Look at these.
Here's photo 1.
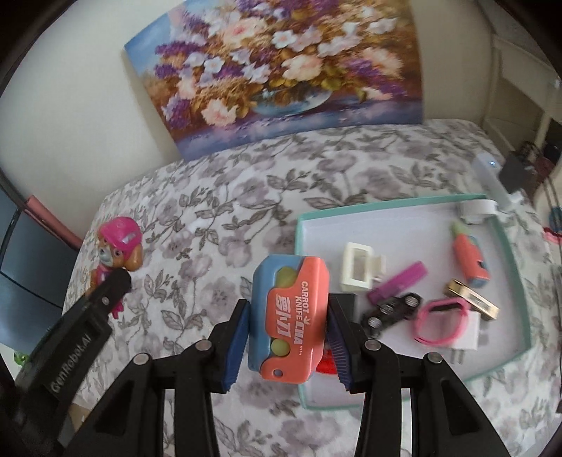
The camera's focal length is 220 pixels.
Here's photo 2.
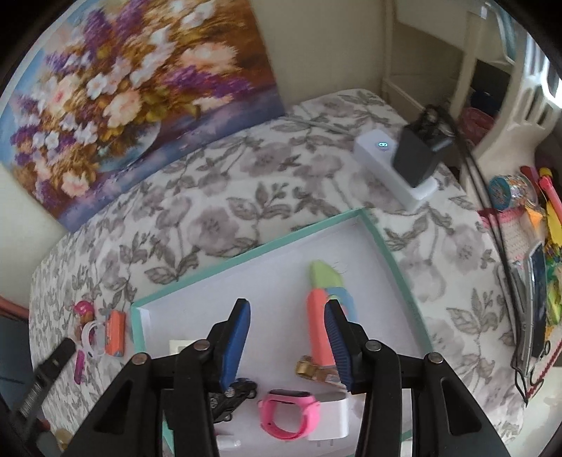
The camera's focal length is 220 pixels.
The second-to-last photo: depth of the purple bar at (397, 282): 0.22 m.
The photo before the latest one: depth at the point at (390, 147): 0.34 m.
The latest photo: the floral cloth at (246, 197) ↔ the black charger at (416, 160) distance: 0.21 m.
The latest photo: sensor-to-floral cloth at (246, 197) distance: 0.27 m.
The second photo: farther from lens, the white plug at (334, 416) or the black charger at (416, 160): The black charger.
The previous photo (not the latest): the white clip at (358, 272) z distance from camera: 0.22 m.
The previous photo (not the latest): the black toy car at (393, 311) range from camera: 0.19 m.
